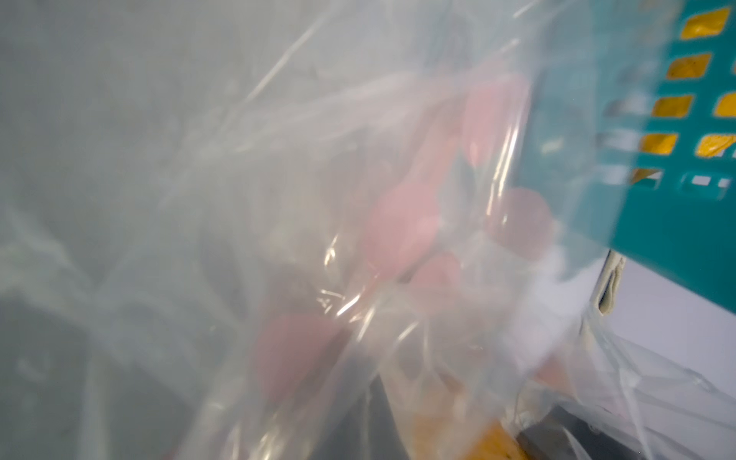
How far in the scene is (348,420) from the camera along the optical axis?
0.07m

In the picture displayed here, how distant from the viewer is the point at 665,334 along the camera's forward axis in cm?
55.0
